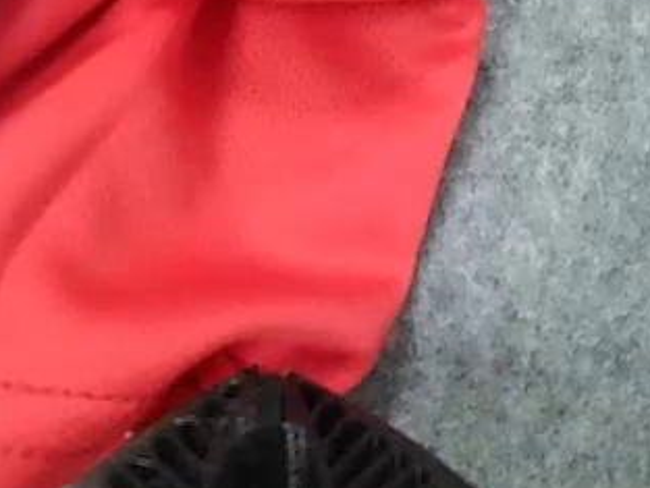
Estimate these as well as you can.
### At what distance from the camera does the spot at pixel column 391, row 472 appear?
11.0 cm or so.

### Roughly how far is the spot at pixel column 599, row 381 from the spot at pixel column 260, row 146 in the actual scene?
My estimate is 6.3 cm.

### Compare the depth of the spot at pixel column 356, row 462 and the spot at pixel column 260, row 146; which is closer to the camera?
The spot at pixel column 356, row 462 is the nearer one.

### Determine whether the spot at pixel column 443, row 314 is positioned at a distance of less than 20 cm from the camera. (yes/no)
yes

